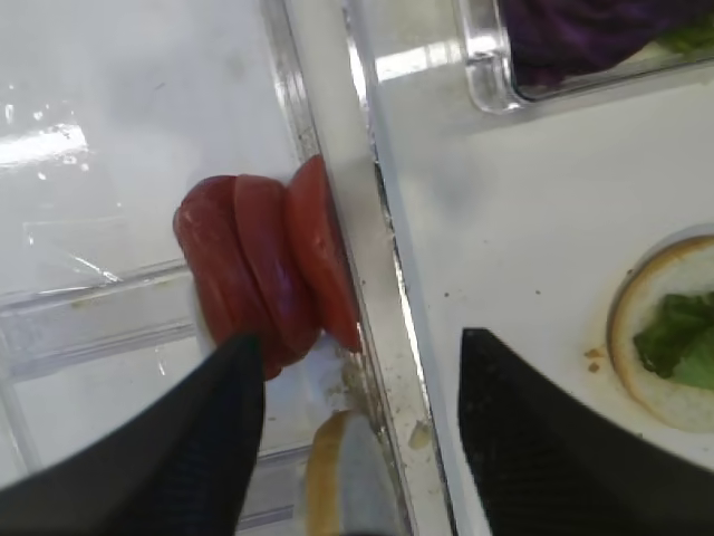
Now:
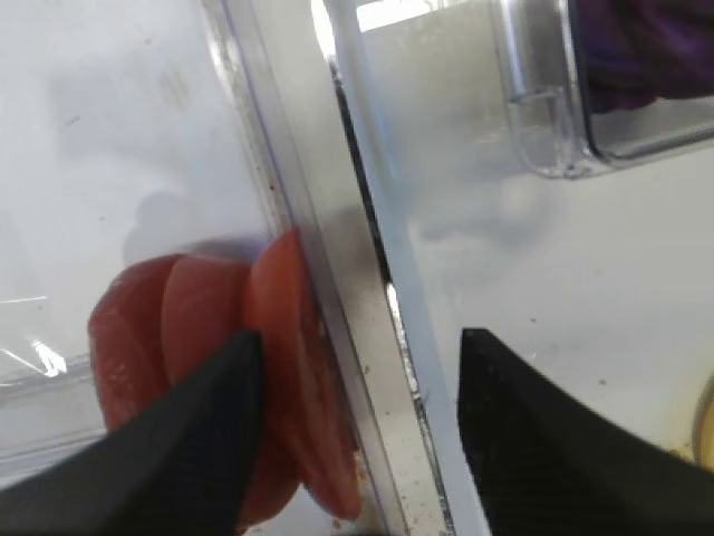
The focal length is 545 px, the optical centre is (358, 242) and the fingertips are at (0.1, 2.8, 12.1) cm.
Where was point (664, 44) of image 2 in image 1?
[562, 35]
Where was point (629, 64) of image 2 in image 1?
[540, 48]
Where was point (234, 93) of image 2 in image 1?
[277, 69]
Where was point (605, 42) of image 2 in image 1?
[524, 34]
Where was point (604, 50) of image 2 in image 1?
[524, 39]
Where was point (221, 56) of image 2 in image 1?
[270, 43]
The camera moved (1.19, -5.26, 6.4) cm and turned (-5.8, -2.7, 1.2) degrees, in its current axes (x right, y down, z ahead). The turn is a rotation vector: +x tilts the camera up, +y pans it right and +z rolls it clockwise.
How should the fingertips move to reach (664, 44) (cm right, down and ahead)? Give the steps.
Match in image 1: (562, 35)
Lens distortion: small
With the camera's turn undone = (562, 35) rotated by (5.8, 2.7, -1.2) degrees = (597, -41)
Parallax in y = -41 − 44 = -85 px
Pixels from centre = -41 − 242 = -283 px
Depth = (focal length × move down − pixels from centre × move ahead) / parallax = (545 × (-5.26) − (-283) × 6.4) / (-85) = (-2866.7 − (-1811.2)) / (-85) = -1055.5 / (-85) = 12.4 cm
Right of the camera = (x − centre x) × depth / focal length = (664 − 358) × 12.4 / 545 = 7.0 cm
Down from the camera = (y − centre y) × depth / focal length = (44 − 242) × 12.4 / 545 = -4.5 cm
From the fingertips = (right, down, depth) − fingertips = (7.0, -4.5, 12.4) − (0.1, 2.8, 12.1) = (6.9, -7.3, 0.3) cm
Between the fingers? no
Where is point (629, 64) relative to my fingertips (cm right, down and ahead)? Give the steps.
Match in image 1: (540, 48)
Lens distortion: small
With the camera's turn undone = (540, 48) rotated by (5.8, 2.7, -1.2) degrees = (573, -25)
Parallax in y = -25 − 64 = -89 px
Pixels from centre = -25 − 242 = -267 px
Depth = (focal length × move down − pixels from centre × move ahead) / parallax = (545 × (-5.26) − (-267) × 6.4) / (-89) = (-2866.7 − (-1708.8)) / (-89) = -1157.9 / (-89) = 13.0 cm
Right of the camera = (x − centre x) × depth / focal length = (629 − 358) × 13.0 / 545 = 6.5 cm
Down from the camera = (y − centre y) × depth / focal length = (64 − 242) × 13.0 / 545 = -4.2 cm
From the fingertips = (right, down, depth) − fingertips = (6.5, -4.2, 13.0) − (0.1, 2.8, 12.1) = (6.4, -7.0, 0.9) cm
Between the fingers? no
